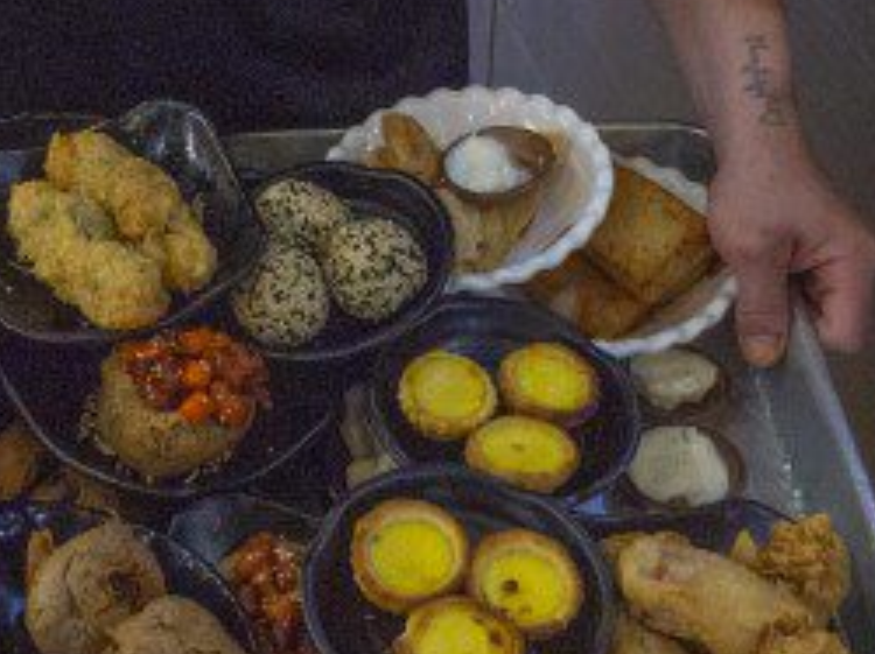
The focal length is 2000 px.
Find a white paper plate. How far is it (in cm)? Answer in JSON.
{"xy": [561, 190], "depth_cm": 105.4}
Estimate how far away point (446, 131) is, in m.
1.078
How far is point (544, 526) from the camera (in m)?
0.892
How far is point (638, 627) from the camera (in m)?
0.875
